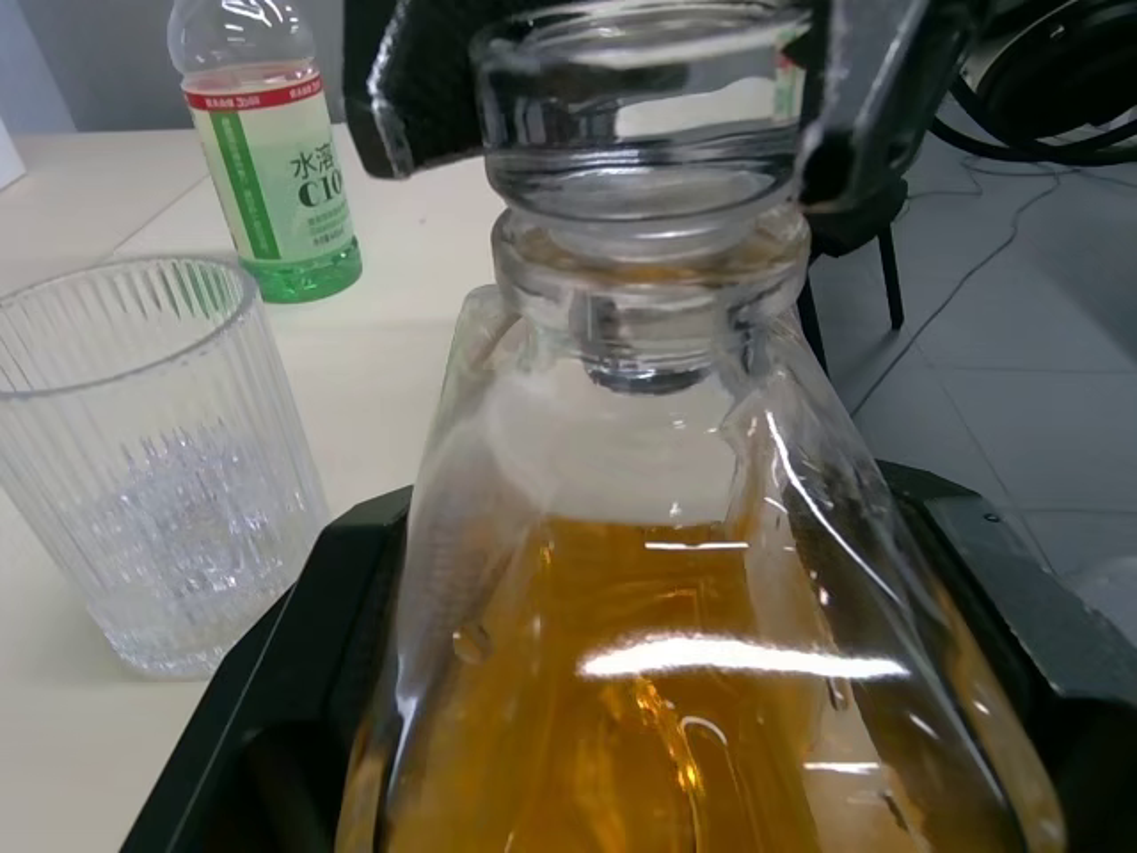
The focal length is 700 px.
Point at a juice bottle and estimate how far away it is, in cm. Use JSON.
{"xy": [269, 144], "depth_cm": 32.2}
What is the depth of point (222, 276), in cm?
17.9
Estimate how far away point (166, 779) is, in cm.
5.8
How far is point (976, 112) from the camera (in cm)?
26.7
